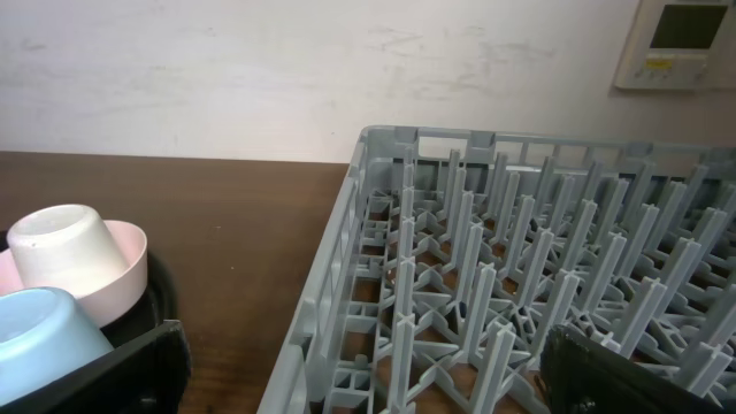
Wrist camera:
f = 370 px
(1) From the fingertips, how far forward (along the gripper axis) is the small white cup at (67, 254) in m? No need to be exact.
Solution: In the pointing direction, the distance still to close between the jaws and the small white cup at (67, 254) is 0.16 m.
(2) The small white cup at (67, 254) is on the left or the right of the end effector?
Solution: The lateral correction needed for the small white cup at (67, 254) is to the left.
